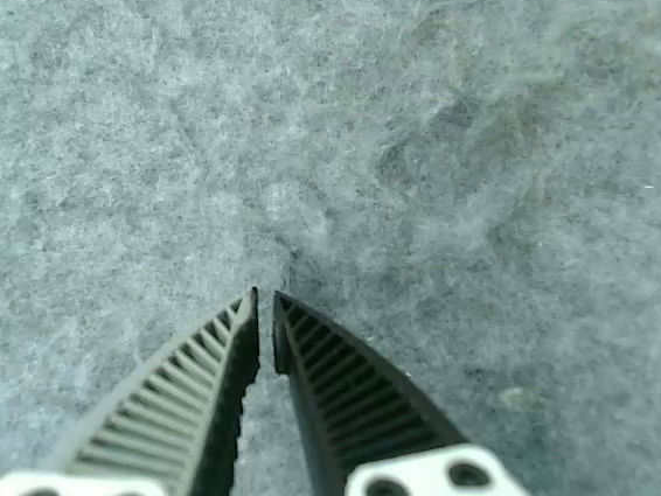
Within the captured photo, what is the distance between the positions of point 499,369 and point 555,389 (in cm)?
1.5

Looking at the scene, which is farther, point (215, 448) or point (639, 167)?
point (639, 167)

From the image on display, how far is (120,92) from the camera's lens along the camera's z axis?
158mm

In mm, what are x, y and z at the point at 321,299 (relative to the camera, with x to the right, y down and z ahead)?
(-2, 14, 145)

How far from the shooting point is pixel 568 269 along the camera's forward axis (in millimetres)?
147

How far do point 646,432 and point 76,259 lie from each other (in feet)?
0.52

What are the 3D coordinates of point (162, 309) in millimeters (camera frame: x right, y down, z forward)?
(-46, 17, 144)

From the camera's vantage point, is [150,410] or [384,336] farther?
[384,336]

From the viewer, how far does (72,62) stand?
160 millimetres

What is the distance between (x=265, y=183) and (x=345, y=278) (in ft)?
0.12

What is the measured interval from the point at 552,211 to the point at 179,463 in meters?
0.12

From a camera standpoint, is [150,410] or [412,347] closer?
[150,410]

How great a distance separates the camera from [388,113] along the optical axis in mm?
156

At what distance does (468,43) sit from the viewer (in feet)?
0.53

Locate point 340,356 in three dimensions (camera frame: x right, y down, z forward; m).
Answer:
(0.002, 0.022, 0.108)

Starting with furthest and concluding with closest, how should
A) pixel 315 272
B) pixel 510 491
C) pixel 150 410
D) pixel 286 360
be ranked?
pixel 315 272 → pixel 286 360 → pixel 150 410 → pixel 510 491

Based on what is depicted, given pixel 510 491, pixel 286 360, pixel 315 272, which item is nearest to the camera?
pixel 510 491

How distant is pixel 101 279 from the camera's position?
0.15 metres

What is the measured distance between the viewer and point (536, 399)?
0.14 metres

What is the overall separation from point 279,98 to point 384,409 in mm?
101

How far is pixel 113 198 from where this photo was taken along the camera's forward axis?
0.15 metres

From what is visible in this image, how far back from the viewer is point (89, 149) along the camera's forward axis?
15.4 centimetres

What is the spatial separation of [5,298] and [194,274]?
5.3 centimetres
